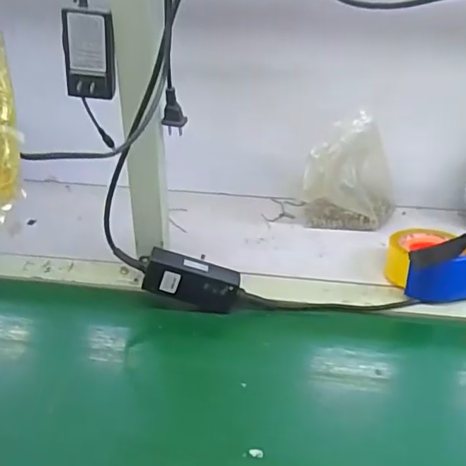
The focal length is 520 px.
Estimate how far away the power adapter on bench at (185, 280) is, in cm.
64.0
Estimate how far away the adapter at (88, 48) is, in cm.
51.8
